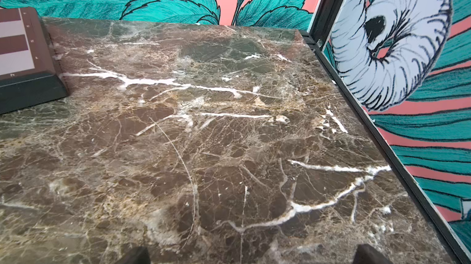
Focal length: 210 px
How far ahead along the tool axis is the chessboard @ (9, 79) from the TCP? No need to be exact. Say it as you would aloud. Twelve centimetres
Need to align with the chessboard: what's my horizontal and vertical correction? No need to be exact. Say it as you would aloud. Left by twenty-two centimetres, up by five centimetres
